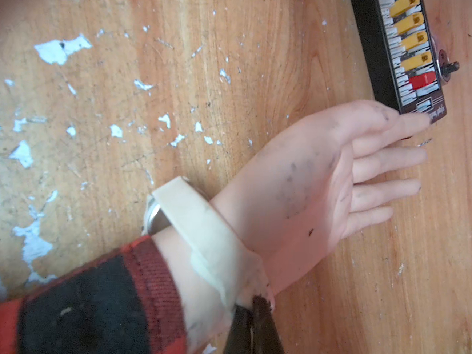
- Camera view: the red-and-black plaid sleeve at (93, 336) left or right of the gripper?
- left
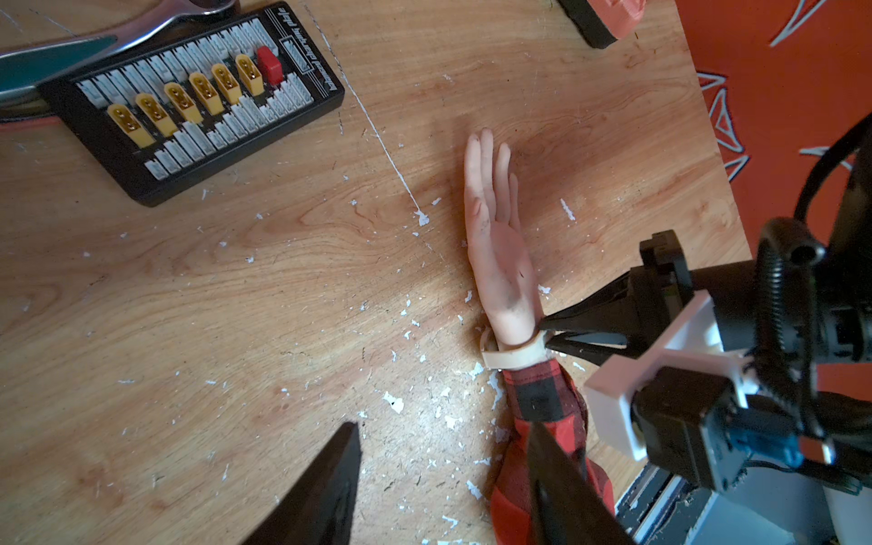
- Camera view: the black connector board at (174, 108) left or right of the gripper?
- left
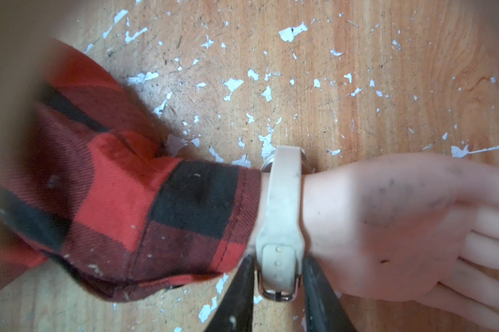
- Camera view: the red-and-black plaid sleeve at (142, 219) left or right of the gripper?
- left
